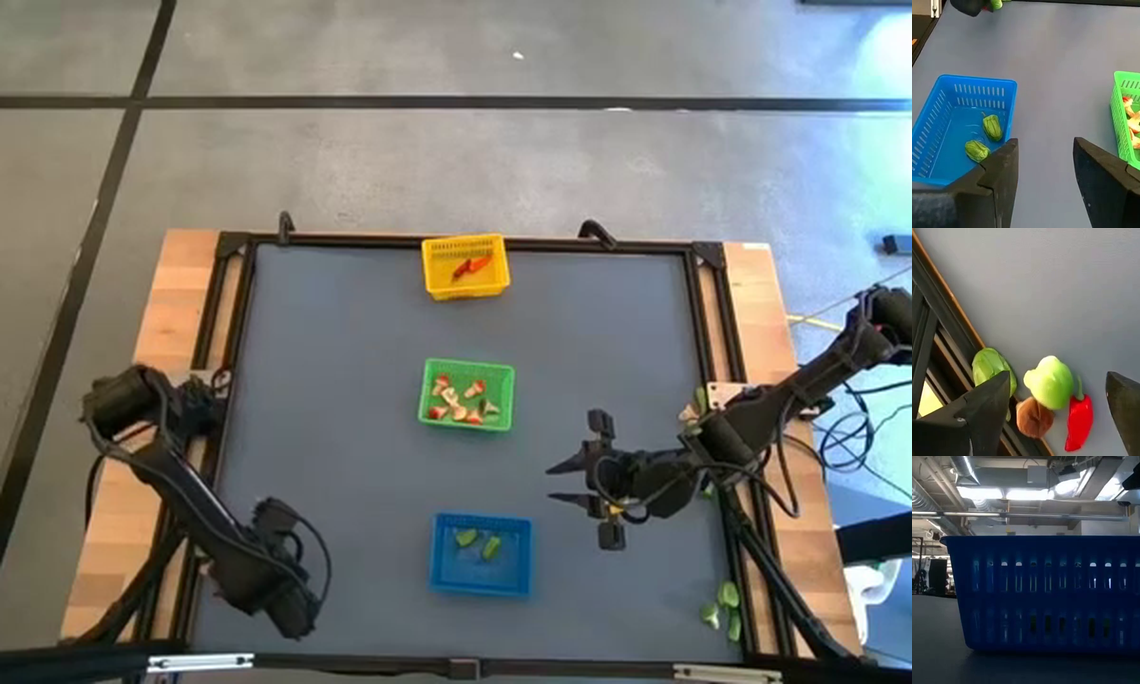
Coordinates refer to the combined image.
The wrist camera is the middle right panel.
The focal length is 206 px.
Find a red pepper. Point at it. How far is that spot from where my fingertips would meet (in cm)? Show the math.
Where the fingertips would meet: at (1052, 380), depth: about 11.0 cm
Red pepper: at (1079, 423), depth: about 15.1 cm
Ahead = object depth - fingertip depth = 15.1 - 11.0 = 4.1 cm
Right of the fingertips: about 2.4 cm
Down from the fingertips: about 4.0 cm
Straight-line distance = sqrt(ahead^2 + right^2 + down^2) = sqrt(4.1^2 + 2.4^2 + 4.0^2) = 6.2 cm
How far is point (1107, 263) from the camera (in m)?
0.107
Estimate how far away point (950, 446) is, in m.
0.057
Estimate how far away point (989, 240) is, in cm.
13.7
